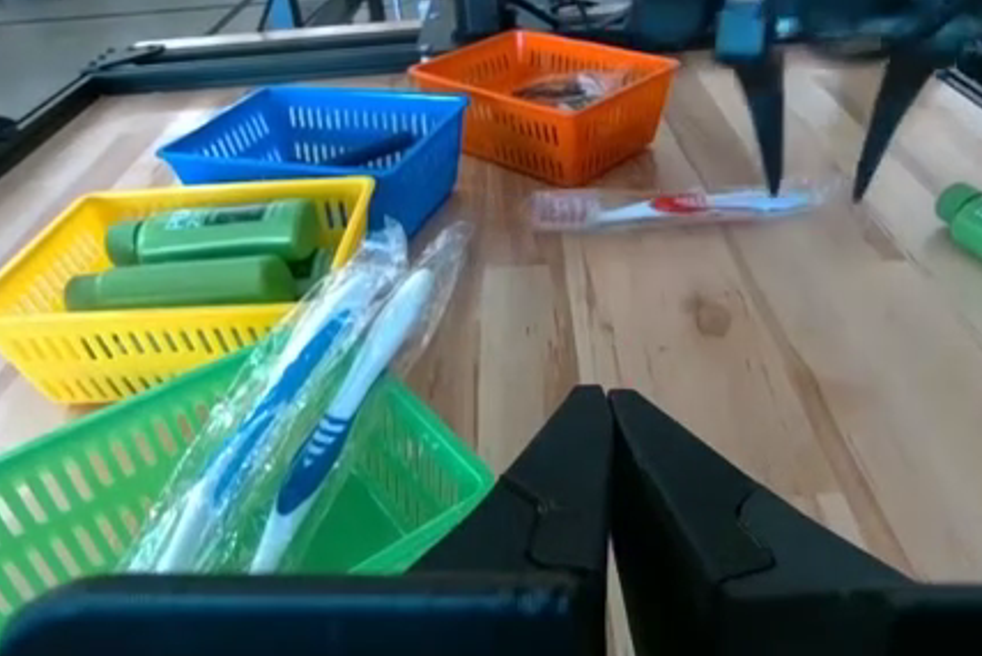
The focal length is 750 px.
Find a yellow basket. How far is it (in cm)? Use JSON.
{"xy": [95, 355], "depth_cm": 29.7}
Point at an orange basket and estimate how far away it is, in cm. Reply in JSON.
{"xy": [564, 148], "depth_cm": 43.8}
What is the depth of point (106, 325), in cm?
28.5
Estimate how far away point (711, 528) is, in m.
0.07
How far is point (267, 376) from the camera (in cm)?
22.8
